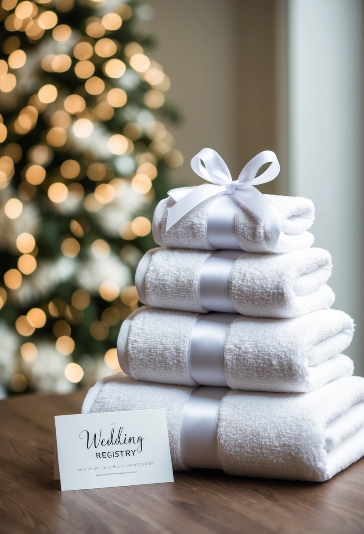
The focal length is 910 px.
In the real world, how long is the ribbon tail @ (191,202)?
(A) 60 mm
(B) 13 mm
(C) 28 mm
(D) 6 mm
(A) 60 mm
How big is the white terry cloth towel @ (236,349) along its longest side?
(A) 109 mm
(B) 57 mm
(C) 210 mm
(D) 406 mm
(C) 210 mm
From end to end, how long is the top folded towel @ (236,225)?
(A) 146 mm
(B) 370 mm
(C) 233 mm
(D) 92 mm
(A) 146 mm
